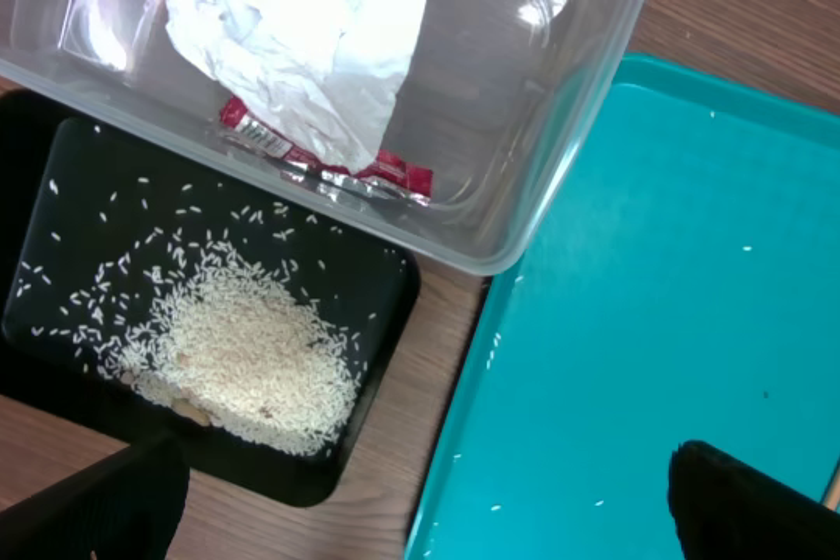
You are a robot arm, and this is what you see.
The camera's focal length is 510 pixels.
Distance between end-effector fingertips and the teal tray at (700, 308) (inches)? Tell me briefly. Close to 12.1 inches.
Question for the scene: gripper goes 4 inches ahead in its facing direction — is the red wrapper at (392, 179) still beyond it? Yes or no? yes
how far do the fingers have to go forward to get to the black tray at (19, 364)
Use inches. Tell me briefly. Still 8.4 inches.
For the next grasp on the black tray at (19, 364), shift left or shift right? Tell me briefly. Left, no doubt.
Which way should the end effector shift to line up with the red wrapper at (392, 179), left or right? Tell me briefly. Left for the red wrapper at (392, 179).
